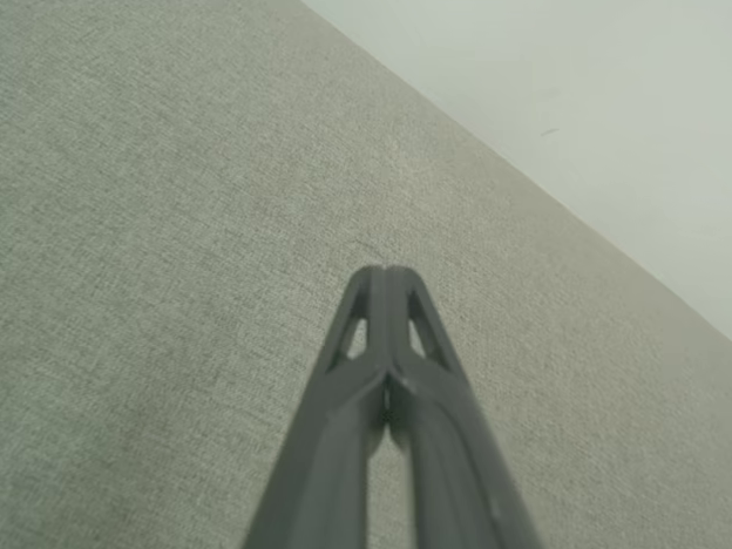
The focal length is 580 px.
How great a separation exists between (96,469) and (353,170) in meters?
0.188

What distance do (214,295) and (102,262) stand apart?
0.037 metres

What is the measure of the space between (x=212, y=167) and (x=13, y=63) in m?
0.079

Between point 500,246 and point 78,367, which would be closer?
point 78,367

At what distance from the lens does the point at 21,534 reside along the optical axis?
0.129m

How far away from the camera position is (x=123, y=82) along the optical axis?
0.745 feet

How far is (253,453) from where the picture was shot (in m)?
0.175

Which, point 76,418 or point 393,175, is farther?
point 393,175

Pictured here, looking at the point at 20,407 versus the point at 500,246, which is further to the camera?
the point at 500,246

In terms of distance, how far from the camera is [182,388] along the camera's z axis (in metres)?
0.172

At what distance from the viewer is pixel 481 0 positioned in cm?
57.5

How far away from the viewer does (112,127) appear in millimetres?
211

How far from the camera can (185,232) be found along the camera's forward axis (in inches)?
8.02

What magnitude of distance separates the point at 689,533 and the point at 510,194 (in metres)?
0.239

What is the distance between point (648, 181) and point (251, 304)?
0.626 m

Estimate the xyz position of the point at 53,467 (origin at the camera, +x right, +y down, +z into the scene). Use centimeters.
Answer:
(-7.9, 4.9, 14.1)

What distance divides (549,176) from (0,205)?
24.74 inches

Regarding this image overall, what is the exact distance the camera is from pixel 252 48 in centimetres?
30.6

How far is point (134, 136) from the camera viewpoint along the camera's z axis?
0.704ft

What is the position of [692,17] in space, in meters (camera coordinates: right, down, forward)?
(0.334, -0.263, 0.565)

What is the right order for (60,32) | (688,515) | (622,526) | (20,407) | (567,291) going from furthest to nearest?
(567,291) → (688,515) → (622,526) → (60,32) → (20,407)

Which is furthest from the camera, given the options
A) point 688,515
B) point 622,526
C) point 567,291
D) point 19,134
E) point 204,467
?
point 567,291

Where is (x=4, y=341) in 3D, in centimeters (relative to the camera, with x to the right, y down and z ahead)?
(-9.7, 1.8, 14.9)
